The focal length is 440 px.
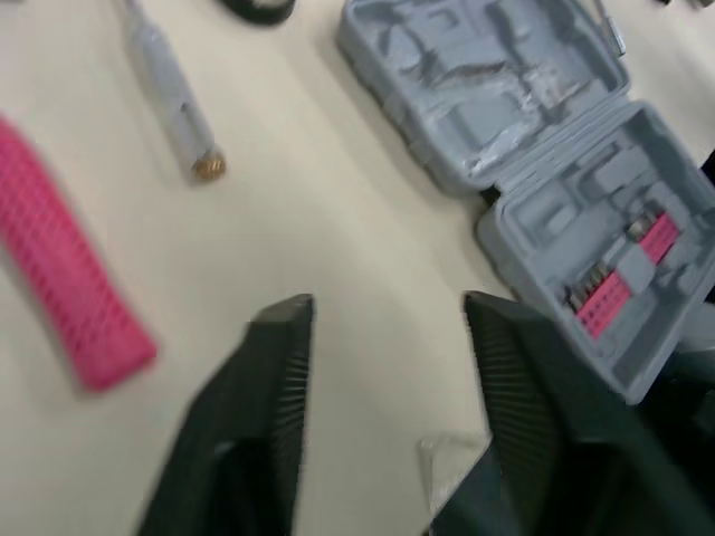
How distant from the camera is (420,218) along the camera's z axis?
22.0cm

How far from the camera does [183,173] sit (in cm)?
18.0

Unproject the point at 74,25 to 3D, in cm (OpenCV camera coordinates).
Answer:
(-11.7, -10.2, 18.2)

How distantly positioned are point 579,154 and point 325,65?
15.6 cm

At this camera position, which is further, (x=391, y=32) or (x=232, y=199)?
(x=391, y=32)

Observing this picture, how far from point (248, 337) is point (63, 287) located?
0.316 ft

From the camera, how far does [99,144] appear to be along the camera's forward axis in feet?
0.56

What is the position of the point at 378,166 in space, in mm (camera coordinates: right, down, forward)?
(12, -50, 220)

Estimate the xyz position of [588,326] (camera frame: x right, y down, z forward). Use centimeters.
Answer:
(11.4, 2.9, 21.1)

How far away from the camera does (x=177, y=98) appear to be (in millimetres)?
182

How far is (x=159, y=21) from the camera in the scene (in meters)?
0.20

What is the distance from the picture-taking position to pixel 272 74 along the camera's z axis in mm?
214

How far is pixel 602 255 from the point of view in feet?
0.80

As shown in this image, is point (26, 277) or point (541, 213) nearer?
point (26, 277)

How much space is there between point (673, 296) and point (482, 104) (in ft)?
0.53

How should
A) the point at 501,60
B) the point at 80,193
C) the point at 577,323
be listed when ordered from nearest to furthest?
the point at 80,193
the point at 577,323
the point at 501,60

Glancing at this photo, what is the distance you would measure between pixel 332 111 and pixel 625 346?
0.20m

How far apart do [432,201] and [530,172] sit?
0.06 m

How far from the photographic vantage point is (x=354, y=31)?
0.710 feet

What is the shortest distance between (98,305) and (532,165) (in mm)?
219

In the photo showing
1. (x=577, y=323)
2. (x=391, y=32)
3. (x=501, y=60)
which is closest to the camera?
(x=577, y=323)

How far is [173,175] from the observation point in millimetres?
178

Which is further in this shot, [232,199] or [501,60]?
[501,60]
